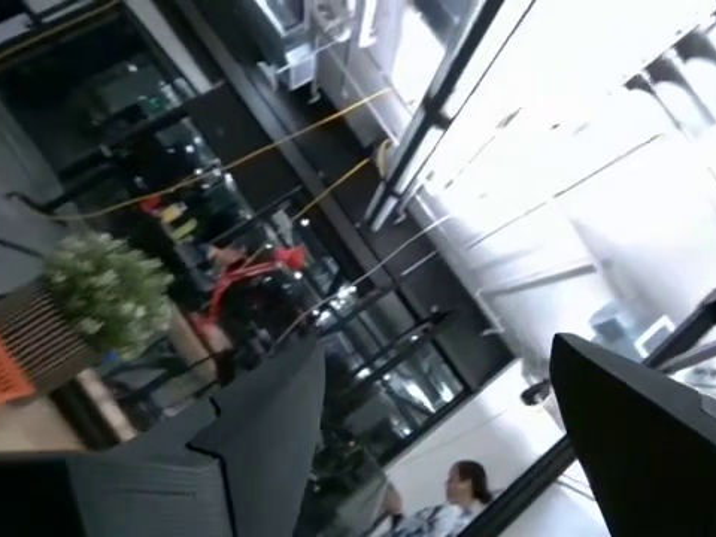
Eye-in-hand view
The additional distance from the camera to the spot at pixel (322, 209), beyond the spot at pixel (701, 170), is 2.69 m.
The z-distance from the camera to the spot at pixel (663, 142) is 2.08 m.
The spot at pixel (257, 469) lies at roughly 0.07 m from the camera.
